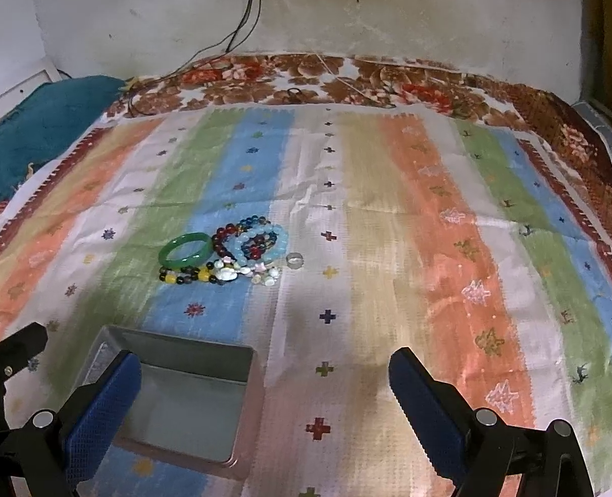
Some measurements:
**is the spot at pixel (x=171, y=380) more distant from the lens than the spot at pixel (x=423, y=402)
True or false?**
true

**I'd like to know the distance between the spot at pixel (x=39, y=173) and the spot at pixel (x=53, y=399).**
A string stretched from the spot at pixel (x=39, y=173) to the spot at pixel (x=53, y=399) would measure 25.9 in.

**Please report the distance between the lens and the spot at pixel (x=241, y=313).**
The spot at pixel (x=241, y=313) lies at roughly 12.5 in from the camera.

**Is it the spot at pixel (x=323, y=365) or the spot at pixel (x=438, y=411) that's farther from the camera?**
Measured from the camera, the farther of the spot at pixel (x=323, y=365) and the spot at pixel (x=438, y=411) is the spot at pixel (x=323, y=365).

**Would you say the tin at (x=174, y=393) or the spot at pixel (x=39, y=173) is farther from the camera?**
Between the tin at (x=174, y=393) and the spot at pixel (x=39, y=173), the object deeper in the scene is the spot at pixel (x=39, y=173).

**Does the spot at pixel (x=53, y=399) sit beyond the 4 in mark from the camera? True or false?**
true

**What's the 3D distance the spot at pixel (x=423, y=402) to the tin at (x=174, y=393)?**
The real-world distance between the spot at pixel (x=423, y=402) and the tin at (x=174, y=393) is approximately 9.6 in.

